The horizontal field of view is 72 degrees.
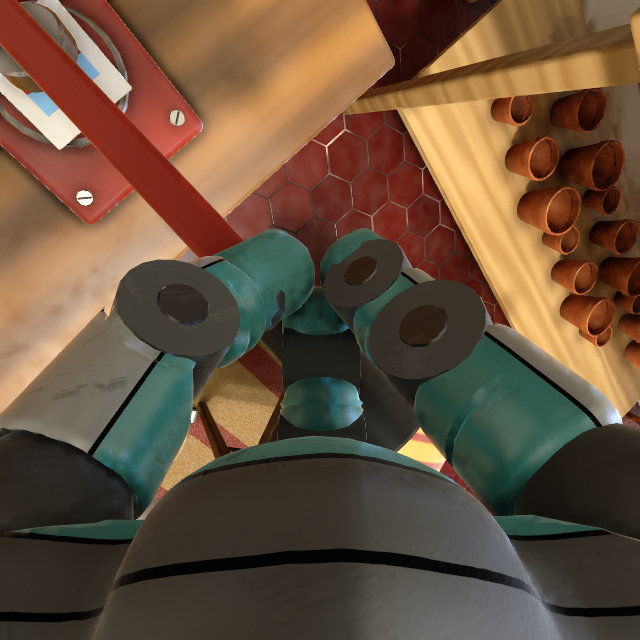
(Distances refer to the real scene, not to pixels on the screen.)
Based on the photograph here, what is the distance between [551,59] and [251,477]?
26.41 inches

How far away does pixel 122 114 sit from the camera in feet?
0.522

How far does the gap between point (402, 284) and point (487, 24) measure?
1033 mm

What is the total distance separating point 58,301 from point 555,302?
1268 mm

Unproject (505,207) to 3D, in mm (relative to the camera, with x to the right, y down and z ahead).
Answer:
(445, -270, 1059)

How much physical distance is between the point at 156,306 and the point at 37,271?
26.5 cm

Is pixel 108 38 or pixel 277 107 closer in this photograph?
pixel 108 38

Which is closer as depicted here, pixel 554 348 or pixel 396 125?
pixel 396 125

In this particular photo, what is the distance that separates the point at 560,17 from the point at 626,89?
291mm

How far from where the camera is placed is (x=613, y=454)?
54 millimetres

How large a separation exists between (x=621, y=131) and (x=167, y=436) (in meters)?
1.482

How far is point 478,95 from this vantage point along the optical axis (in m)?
0.679

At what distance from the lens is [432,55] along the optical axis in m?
1.142

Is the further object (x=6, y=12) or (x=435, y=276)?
(x=435, y=276)

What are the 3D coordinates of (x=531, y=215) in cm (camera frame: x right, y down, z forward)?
(49.3, -24.4, 103.0)

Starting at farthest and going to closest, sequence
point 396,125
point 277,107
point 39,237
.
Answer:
point 396,125 → point 277,107 → point 39,237

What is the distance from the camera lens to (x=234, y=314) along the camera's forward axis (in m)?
0.086

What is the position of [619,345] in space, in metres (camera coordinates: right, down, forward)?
(0.979, 0.083, 1.443)

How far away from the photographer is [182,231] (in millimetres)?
152

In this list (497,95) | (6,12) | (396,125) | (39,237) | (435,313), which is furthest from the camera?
(396,125)

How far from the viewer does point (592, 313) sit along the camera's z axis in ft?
4.115

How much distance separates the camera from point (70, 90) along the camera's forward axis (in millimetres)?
159

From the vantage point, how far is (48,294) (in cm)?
29.7
